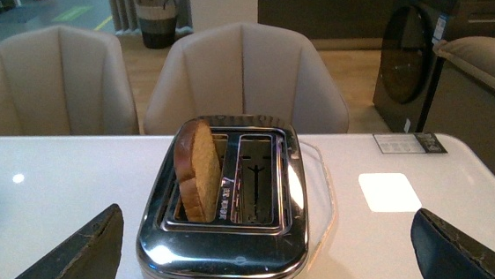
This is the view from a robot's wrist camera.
The left/right gap between the gripper fingers and the toaster near (220,259) measures twenty-two millimetres left.
The toaster near (220,259) lies ahead of the gripper tips, along the gripper axis, by one hundred seventeen millimetres.
The vertical component of the toaster near (220,259)'s offset from the gripper axis, in the wrist image, is one hundred fifty millimetres down.
